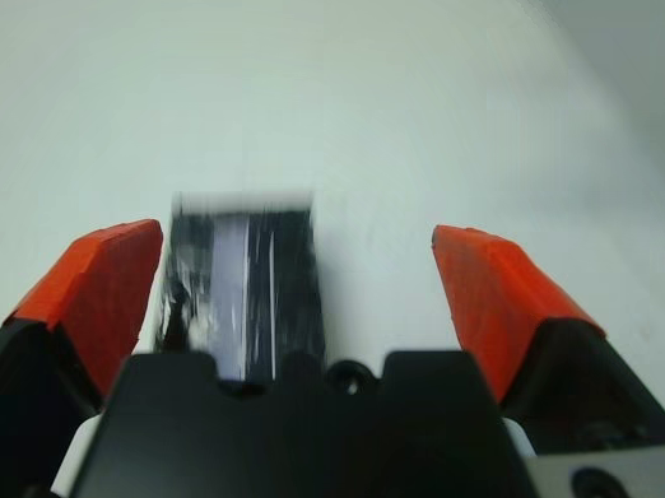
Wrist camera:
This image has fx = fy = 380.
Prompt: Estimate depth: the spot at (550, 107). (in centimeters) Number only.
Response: 29.3

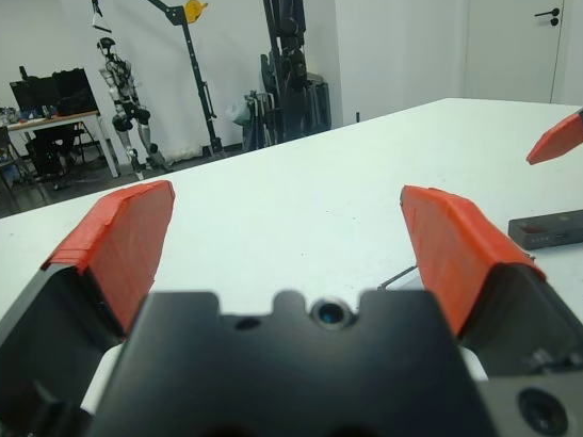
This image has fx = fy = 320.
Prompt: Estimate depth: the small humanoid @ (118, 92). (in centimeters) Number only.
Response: 207.6

